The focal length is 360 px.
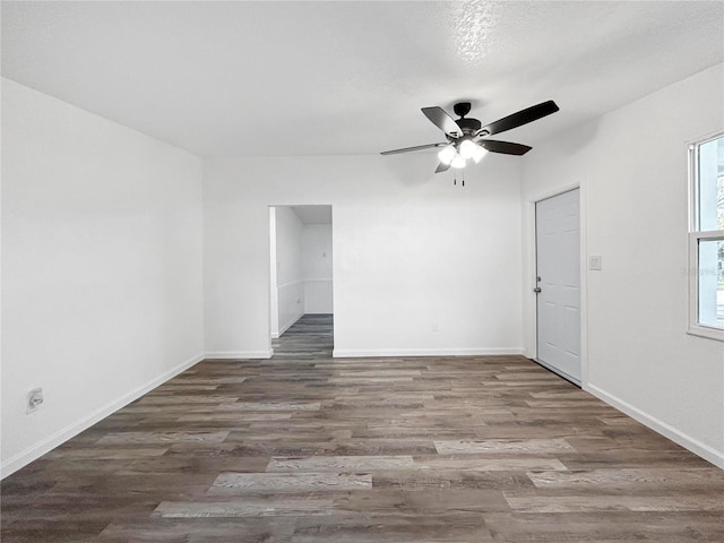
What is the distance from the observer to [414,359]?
179 inches

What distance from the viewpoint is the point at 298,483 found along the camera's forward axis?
81.1 inches

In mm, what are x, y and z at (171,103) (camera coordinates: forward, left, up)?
(2854, 1526, 1345)

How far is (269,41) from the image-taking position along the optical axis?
6.60 ft

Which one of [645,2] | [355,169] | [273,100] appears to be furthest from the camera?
[355,169]

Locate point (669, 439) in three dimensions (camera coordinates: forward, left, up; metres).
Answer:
(2.50, -2.16, -1.18)

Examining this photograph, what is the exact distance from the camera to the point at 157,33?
1919 mm

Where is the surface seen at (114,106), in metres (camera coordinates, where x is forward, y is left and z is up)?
(2.88, 1.99, 1.33)

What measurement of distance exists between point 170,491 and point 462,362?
3.28 metres

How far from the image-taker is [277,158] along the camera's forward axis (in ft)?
15.2

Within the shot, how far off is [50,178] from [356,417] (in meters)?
2.89

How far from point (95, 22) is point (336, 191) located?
2997mm

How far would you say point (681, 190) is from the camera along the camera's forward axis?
96.7 inches

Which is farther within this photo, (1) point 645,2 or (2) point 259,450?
(2) point 259,450

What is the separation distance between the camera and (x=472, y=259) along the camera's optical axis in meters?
4.63

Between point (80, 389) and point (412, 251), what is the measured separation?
360 centimetres

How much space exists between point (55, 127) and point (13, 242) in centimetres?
94

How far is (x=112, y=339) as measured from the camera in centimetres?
312

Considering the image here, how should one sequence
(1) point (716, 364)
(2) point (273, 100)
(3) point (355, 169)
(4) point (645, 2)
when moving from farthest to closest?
(3) point (355, 169), (2) point (273, 100), (1) point (716, 364), (4) point (645, 2)

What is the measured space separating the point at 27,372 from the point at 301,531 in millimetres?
2113

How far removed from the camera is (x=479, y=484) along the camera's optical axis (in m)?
2.03

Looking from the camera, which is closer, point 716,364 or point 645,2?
point 645,2

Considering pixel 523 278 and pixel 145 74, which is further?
pixel 523 278
